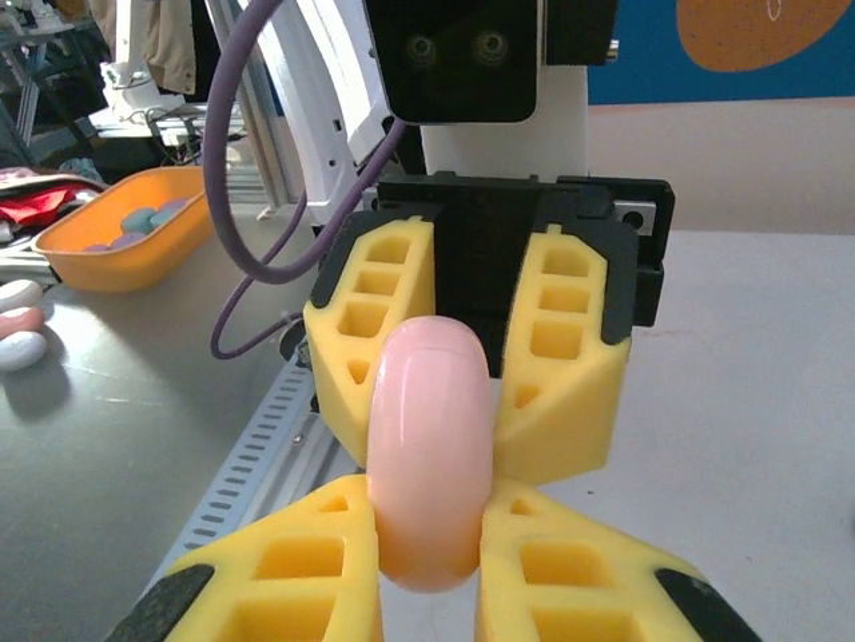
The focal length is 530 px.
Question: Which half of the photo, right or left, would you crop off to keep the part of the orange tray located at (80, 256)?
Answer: right

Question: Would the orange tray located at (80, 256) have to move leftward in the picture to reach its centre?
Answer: no

